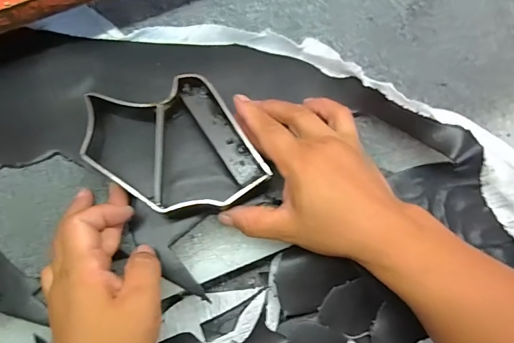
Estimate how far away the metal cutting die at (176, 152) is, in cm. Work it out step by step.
Opposite edges: (80, 155), (261, 155)
Actual size ≈ 14.3 cm
Size in the image = 261 − 80 = 181 px
Focal length ≈ 400 px
Depth = focal length × actual size ÷ size in the image = 400 × 14.3 ÷ 181 = 31.6 cm
